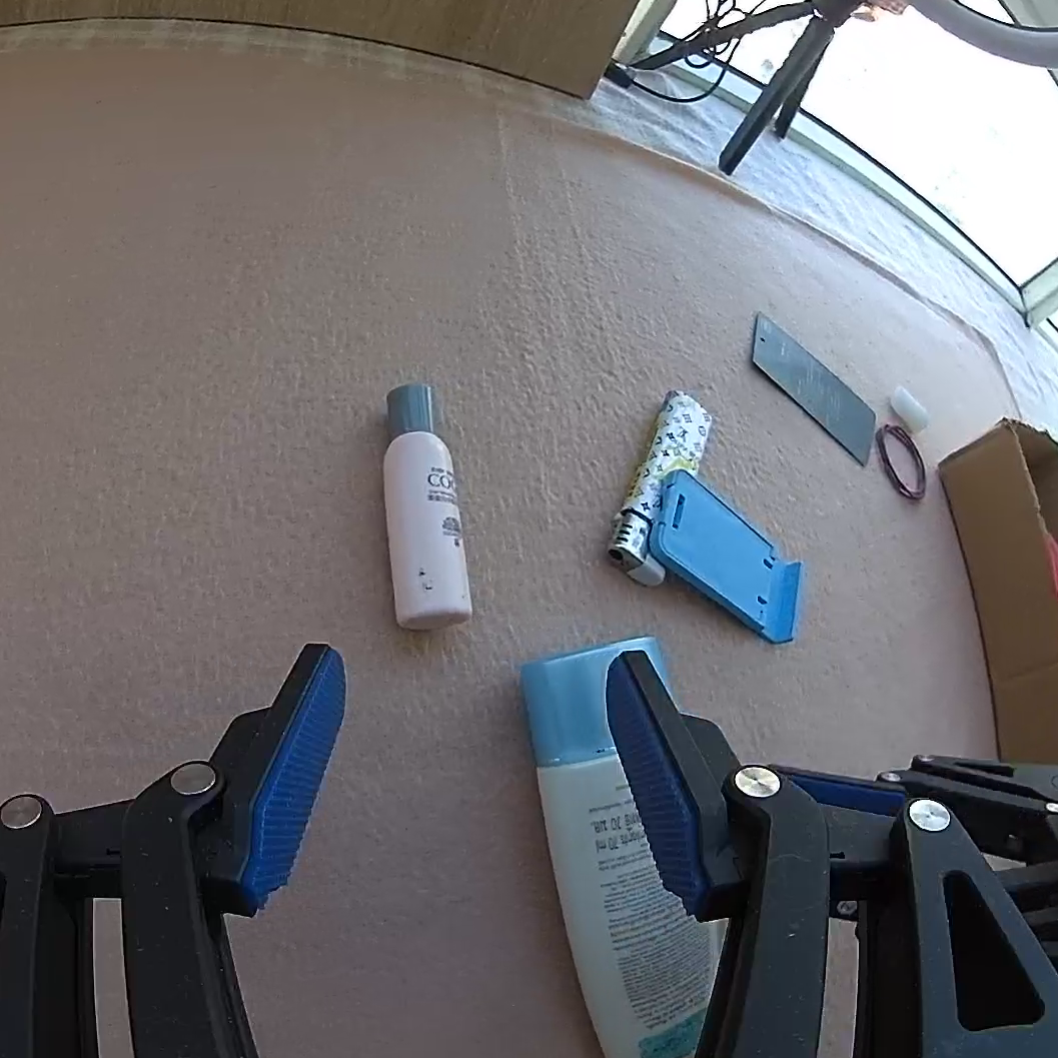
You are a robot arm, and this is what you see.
Q1. What distance separates the cardboard box seen at column 1003, row 502 from the camera in millimeters?
A1. 271

Q2. will need to grip the white bottle seen at column 419, row 479, how wide is it
Use millimeters.
A2. 19

Q3. which one closer to camera, the white bottle seen at column 419, row 479 or the blue case seen at column 703, row 539?
A3. white bottle

Q4. Distance of the white bottle seen at column 419, row 479 relative to the blue case seen at column 703, row 539 in millimeters?
A4. 102

